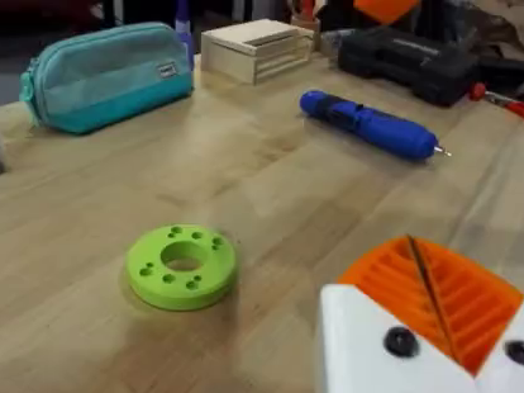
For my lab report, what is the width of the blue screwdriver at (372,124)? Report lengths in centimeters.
Around 4.5 cm, I'd say.
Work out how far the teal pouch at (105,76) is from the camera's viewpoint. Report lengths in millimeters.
The depth is 565 mm.
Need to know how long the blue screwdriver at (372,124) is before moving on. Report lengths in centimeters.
Somewhere around 21.1 cm.
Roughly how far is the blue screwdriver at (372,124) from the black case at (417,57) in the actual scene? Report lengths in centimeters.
Around 26.4 cm, point to point.
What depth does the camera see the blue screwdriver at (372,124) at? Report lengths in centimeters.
The blue screwdriver at (372,124) sits about 62.8 cm away.
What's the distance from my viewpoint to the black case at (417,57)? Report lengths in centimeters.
Looks like 80.8 cm.
